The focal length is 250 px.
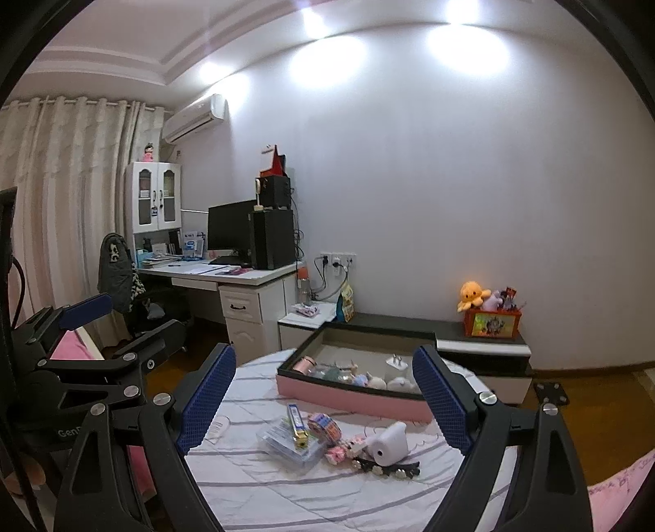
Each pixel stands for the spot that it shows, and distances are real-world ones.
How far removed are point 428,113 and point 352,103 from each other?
0.506 metres

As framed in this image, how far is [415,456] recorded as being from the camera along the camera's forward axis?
27.1cm

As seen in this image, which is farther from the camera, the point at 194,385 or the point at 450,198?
the point at 450,198

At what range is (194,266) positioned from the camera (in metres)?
1.783

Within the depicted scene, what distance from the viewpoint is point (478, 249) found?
126.8 cm

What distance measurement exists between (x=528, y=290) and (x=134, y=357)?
1.727 meters

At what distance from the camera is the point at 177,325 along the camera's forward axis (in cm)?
13.0

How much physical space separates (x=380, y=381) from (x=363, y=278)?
1227mm

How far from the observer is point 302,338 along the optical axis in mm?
1439

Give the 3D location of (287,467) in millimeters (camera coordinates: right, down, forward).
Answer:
(-46, 249, 267)

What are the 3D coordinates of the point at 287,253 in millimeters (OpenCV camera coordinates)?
(-225, -175, 1614)

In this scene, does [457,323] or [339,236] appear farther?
[339,236]

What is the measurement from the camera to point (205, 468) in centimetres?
24.6

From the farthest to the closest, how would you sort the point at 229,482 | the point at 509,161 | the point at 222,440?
the point at 509,161 → the point at 222,440 → the point at 229,482

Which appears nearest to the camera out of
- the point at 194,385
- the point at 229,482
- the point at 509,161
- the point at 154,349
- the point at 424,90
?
the point at 194,385

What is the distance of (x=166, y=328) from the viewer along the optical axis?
4.81 inches

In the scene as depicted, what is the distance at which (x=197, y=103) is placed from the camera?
1691 mm

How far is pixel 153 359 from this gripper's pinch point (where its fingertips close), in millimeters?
94

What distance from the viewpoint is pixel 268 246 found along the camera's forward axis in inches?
57.38

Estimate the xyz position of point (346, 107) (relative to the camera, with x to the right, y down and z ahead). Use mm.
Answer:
(161, -1152, 1384)

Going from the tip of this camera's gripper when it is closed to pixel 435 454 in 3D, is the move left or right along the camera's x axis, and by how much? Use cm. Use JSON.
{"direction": "right", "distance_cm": 15.6}

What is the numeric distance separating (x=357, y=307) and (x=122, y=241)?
5.890 ft

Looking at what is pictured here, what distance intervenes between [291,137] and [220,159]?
74.2cm

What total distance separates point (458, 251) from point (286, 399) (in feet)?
4.288

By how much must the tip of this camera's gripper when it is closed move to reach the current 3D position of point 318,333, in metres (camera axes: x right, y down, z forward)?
(-0.011, 0.089, 0.460)

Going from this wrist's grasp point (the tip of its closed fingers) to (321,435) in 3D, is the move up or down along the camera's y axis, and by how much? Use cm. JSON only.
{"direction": "down", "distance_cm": 17.3}
